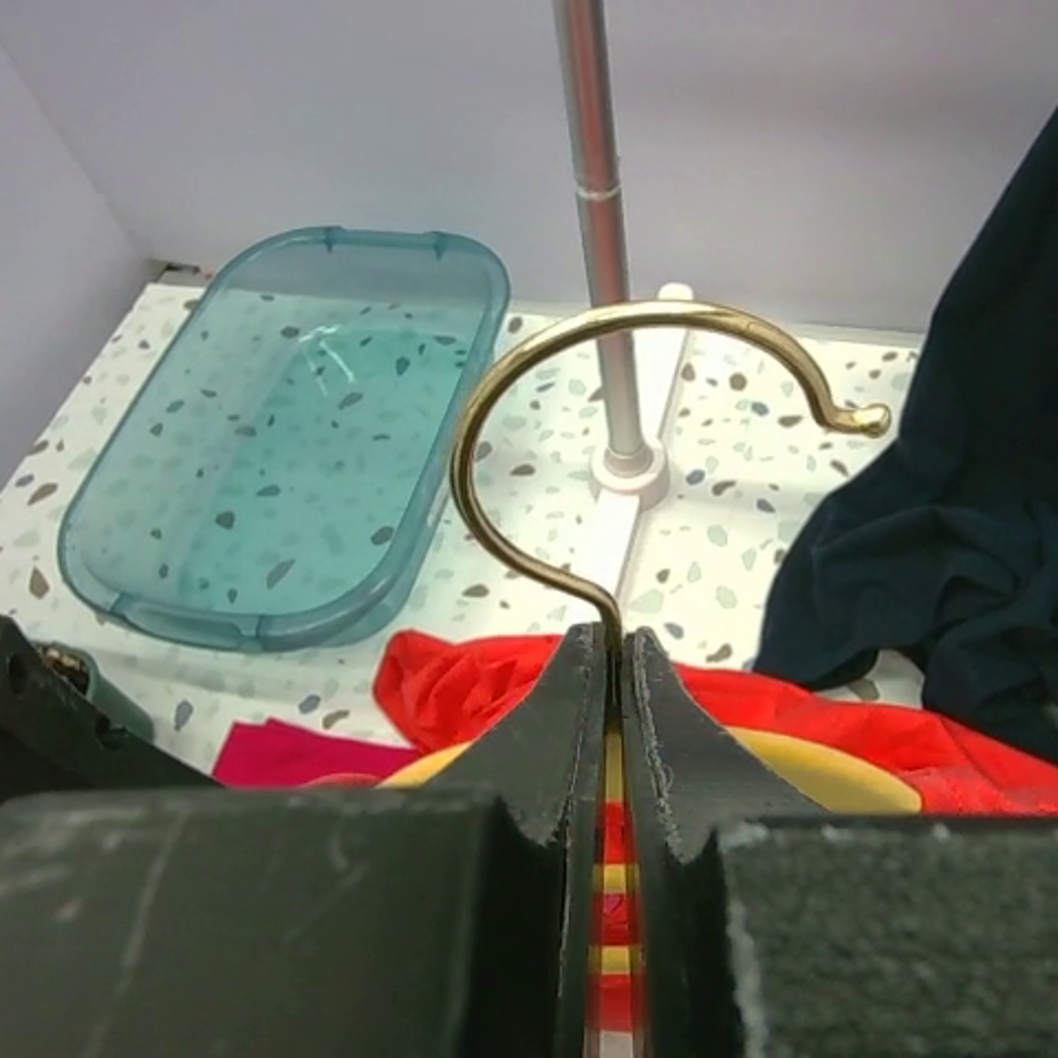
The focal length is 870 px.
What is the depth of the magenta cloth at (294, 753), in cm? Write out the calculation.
True size ≈ 12.5 cm
Opposite edges: (219, 753), (422, 753)
Size in the image = 422 - 219 = 203 px
Distance = focal length × true size / size in the image = 870 × 12.5 / 203 = 53.6 cm
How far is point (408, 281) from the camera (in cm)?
74.2
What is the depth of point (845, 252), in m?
0.686
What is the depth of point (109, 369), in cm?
77.8
